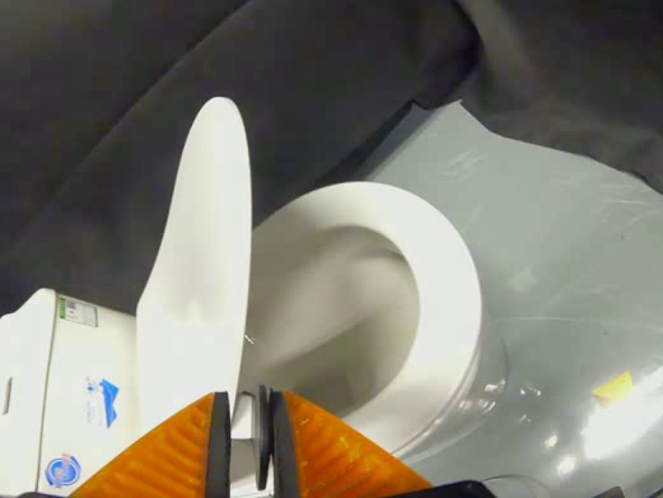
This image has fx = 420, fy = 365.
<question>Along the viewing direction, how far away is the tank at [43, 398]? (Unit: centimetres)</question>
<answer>38.0 centimetres.</answer>
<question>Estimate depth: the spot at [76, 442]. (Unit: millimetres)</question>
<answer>The depth is 377 millimetres.</answer>
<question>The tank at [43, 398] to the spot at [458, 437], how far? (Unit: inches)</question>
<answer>It comes to 25.5 inches.</answer>
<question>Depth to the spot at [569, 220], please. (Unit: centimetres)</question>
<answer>68.4 centimetres or so.</answer>
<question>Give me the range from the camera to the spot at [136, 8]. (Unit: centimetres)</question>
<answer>Depth: 48.7 centimetres.</answer>
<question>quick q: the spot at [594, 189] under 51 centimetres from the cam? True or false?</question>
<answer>false</answer>
